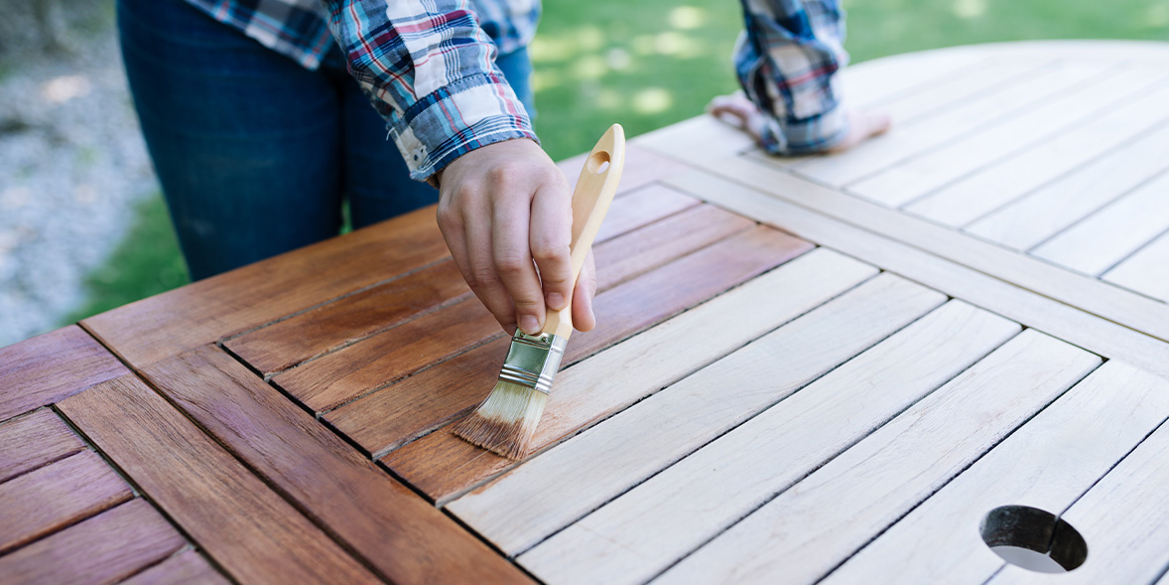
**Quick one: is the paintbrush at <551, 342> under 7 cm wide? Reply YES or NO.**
YES

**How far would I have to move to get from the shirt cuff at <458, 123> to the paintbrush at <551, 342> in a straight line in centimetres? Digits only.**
17.0

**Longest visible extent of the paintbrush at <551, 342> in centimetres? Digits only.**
22.1

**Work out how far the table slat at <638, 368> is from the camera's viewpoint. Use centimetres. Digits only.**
84.7

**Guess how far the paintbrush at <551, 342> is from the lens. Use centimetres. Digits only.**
78.1

